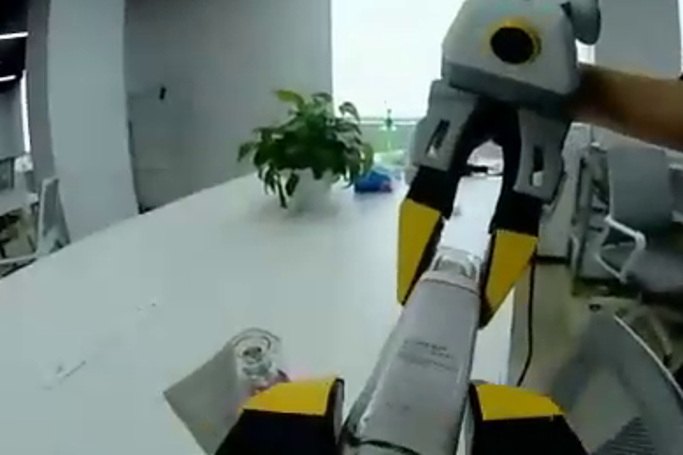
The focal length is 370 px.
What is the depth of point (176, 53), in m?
2.75
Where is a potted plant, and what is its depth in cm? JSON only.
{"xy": [308, 146], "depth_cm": 98.5}
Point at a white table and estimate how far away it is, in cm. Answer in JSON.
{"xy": [86, 324], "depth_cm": 47.5}
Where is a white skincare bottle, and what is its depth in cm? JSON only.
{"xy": [422, 353], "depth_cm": 10.6}
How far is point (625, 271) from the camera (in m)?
1.35
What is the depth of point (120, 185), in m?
2.42
